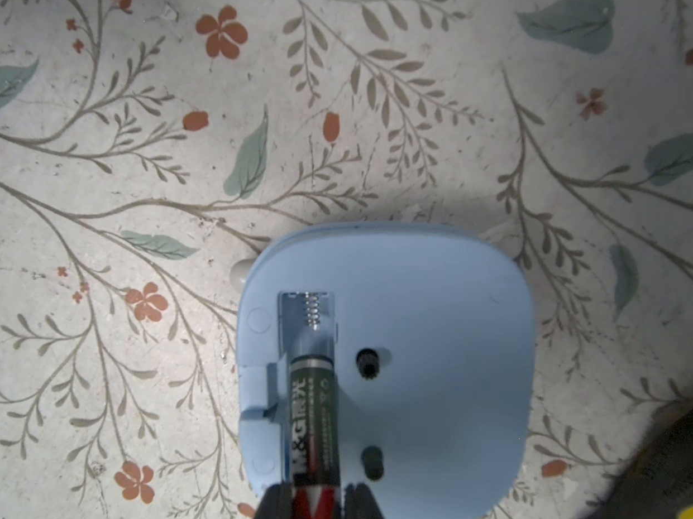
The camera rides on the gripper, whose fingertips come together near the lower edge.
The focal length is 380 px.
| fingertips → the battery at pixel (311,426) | 1.8 cm |
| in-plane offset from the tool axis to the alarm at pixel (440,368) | 3.4 cm to the right / 2.0 cm up |
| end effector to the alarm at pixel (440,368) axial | 2.7 cm |
